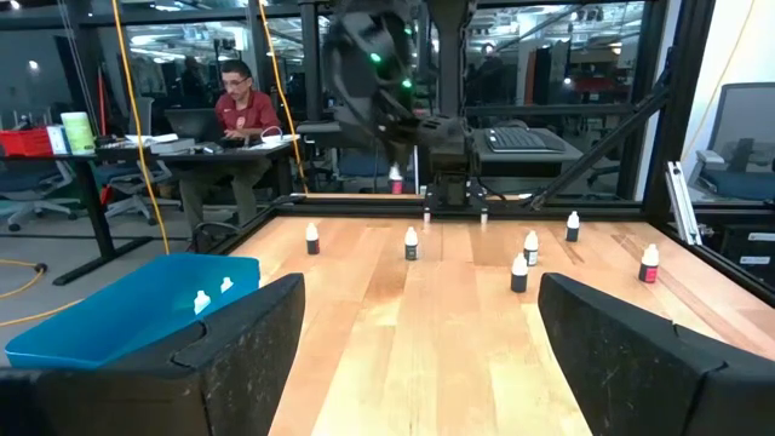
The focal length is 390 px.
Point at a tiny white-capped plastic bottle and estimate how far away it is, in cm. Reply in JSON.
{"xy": [202, 300], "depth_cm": 41.3}
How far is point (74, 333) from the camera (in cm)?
35.3
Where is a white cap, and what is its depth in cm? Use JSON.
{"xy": [521, 262], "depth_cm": 49.4}
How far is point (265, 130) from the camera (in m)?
2.20
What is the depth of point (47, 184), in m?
3.06
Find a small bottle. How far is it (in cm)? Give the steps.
Location: (649, 262)
Edges: (646, 282), (654, 244)
Span in the image = sqrt((654 - 646)**2 + (282 - 244)**2) = 39 px
Physical span ~ 5.0 cm
Distance from the camera = focal length * physical span / span in the image = 390 * 5.0 / 39 = 50.0 cm
